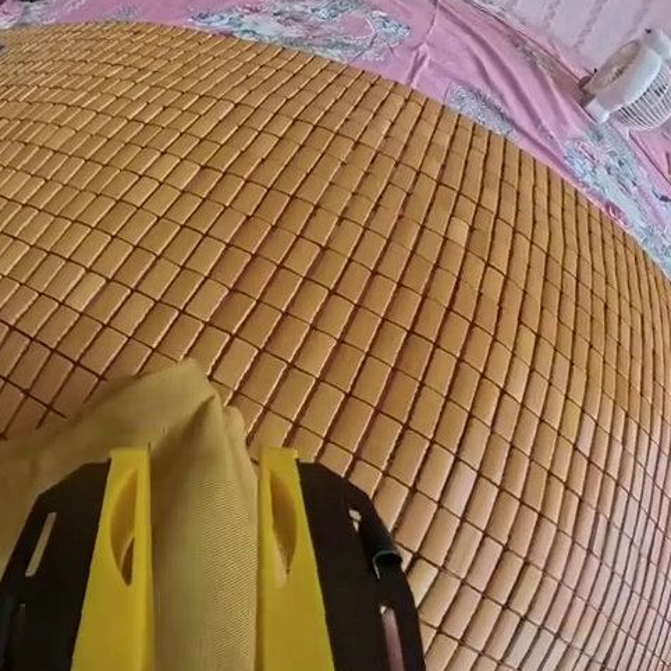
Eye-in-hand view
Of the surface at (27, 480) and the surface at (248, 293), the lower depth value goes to the surface at (27, 480).
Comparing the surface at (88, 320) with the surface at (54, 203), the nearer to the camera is the surface at (88, 320).
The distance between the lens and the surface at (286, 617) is 2.3 inches.
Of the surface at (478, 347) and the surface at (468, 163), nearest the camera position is the surface at (478, 347).
